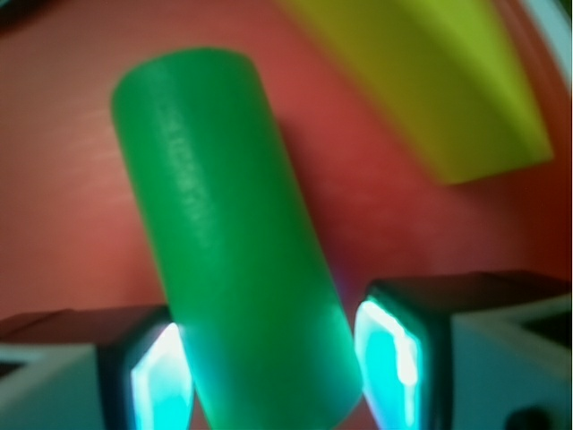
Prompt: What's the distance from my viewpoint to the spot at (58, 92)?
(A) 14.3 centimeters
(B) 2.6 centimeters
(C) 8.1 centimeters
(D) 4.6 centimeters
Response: (C)

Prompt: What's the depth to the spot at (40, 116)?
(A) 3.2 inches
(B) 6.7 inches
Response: (A)

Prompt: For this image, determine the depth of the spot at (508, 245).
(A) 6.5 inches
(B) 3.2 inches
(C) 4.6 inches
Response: (B)

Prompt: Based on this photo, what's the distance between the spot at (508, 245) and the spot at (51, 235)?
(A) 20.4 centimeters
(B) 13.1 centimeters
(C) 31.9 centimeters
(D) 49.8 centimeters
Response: (B)

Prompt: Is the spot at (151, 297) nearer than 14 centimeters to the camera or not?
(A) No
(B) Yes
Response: (B)

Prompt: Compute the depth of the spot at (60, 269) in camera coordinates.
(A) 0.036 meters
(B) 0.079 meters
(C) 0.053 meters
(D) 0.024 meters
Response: (B)

